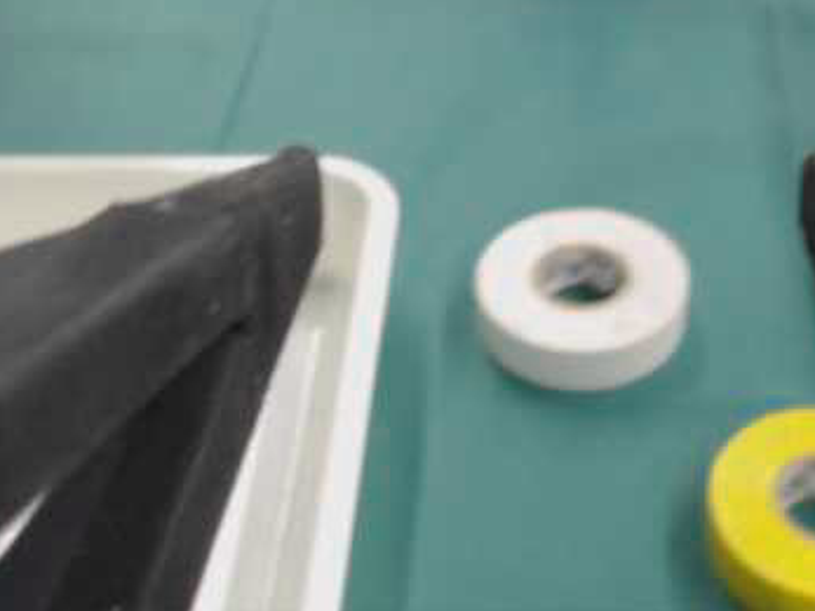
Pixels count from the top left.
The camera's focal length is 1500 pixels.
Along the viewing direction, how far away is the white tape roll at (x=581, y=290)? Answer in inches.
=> 22.0 in
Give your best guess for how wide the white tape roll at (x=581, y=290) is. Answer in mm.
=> 74 mm
